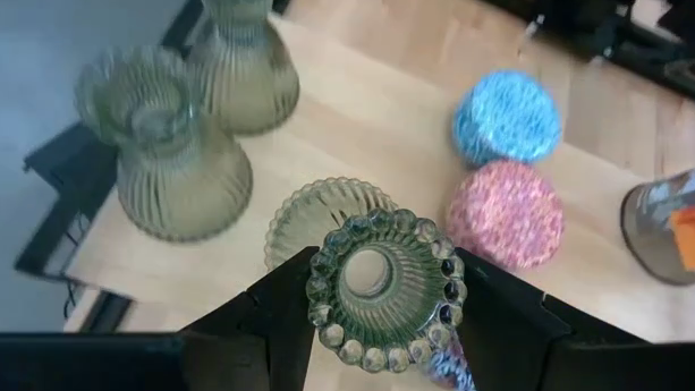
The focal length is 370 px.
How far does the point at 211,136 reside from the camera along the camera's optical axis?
0.173 m

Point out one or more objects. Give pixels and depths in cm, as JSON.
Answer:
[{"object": "olive-green bell-shaped holder", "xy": [367, 263], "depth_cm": 9.4}]

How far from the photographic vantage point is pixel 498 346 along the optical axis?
75mm

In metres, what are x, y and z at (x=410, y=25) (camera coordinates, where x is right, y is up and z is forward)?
(0.081, 0.216, 0.467)

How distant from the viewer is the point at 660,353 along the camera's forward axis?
0.040m

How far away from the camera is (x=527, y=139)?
21.7 cm

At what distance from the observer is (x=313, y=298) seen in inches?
3.31

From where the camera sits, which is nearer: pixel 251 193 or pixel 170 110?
pixel 170 110

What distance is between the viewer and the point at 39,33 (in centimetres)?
117.2

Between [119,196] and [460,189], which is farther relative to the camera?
[460,189]

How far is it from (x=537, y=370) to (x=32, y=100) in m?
1.473

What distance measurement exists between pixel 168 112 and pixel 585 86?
559 mm

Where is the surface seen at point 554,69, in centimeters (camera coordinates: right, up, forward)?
(28.6, 17.4, 50.3)

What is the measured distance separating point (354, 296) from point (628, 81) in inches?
24.81

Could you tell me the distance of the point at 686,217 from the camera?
216 millimetres

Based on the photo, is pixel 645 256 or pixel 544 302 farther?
pixel 645 256

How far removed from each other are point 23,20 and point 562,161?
1.595 meters

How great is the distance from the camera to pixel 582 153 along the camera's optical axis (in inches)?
10.88
